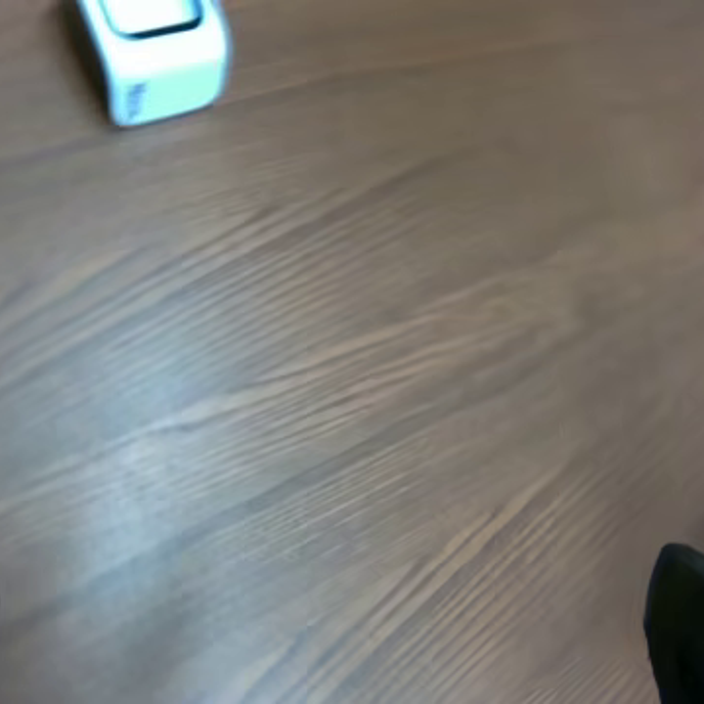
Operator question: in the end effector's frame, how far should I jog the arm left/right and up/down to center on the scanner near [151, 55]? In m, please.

Left: 0.107 m, up: 0.066 m

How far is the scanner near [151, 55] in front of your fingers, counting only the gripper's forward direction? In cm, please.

40.0 cm

